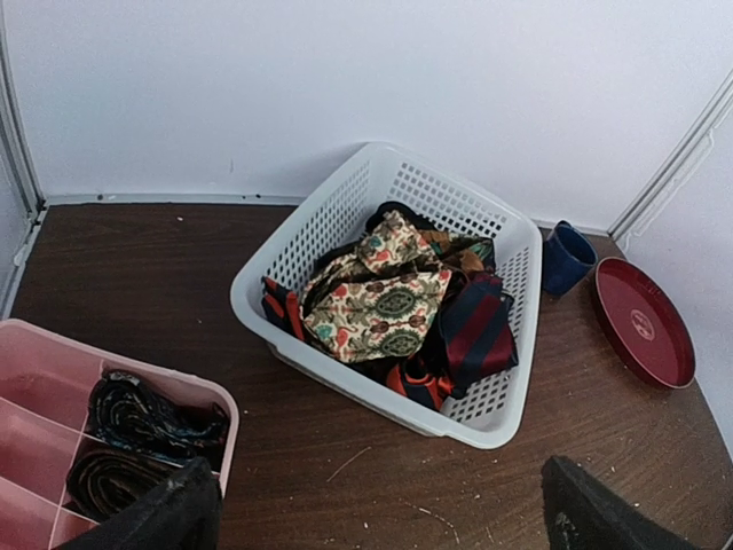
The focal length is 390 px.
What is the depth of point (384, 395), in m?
0.277
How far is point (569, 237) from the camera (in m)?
0.580
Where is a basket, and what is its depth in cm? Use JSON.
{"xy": [332, 211], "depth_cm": 43.3}
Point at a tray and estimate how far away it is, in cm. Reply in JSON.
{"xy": [46, 338], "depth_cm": 22.9}
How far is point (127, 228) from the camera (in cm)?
41.6
